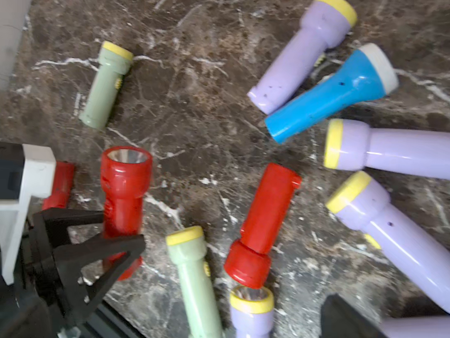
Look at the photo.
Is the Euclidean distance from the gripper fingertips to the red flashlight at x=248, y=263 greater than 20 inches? no
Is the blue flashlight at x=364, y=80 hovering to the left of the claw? no
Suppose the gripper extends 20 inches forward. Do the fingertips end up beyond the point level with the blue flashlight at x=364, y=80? yes
